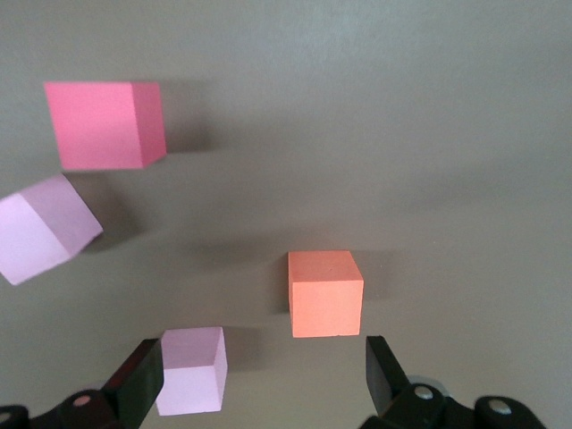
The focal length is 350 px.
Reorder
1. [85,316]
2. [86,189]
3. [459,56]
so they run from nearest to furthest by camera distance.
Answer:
[459,56]
[86,189]
[85,316]

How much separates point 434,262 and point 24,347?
45.8 centimetres

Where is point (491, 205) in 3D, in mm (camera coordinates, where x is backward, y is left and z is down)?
(-339, -201, -11)

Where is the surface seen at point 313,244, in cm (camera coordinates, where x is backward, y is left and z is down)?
(-34.9, -2.5, 2.9)

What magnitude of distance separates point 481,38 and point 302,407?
0.440 m

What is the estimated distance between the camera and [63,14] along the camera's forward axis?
26.7 cm

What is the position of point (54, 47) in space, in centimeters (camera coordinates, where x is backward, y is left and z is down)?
(-27.6, 18.8, -13.5)

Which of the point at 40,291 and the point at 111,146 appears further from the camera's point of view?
the point at 40,291

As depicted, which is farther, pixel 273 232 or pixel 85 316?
pixel 85 316

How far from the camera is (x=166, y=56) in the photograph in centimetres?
28.1

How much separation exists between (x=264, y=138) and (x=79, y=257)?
0.728 feet

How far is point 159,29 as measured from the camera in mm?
273

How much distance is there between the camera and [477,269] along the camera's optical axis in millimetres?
366

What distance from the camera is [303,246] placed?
1.148ft

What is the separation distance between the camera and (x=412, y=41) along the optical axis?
283 millimetres

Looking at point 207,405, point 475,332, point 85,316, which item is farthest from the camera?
point 475,332

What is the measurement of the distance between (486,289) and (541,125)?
17.6 cm

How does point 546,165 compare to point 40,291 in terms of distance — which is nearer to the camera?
point 546,165

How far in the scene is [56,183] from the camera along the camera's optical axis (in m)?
0.302

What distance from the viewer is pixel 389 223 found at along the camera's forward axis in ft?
1.126

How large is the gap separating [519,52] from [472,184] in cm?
11.7

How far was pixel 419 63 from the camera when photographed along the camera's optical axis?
0.289 metres

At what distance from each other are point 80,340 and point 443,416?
404 mm
